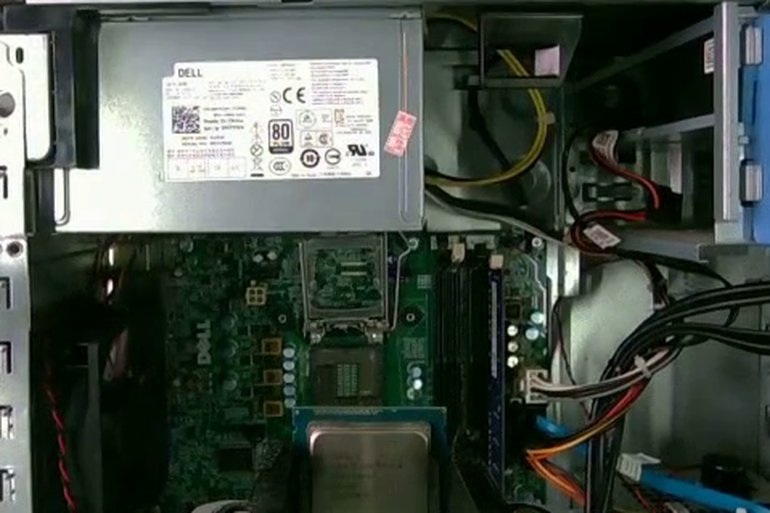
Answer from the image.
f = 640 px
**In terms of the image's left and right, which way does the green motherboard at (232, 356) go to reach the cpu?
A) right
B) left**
A

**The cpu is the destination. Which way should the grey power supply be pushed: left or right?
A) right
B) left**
A

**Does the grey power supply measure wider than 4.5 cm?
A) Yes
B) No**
A

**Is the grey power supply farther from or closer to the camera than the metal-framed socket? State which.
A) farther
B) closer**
B

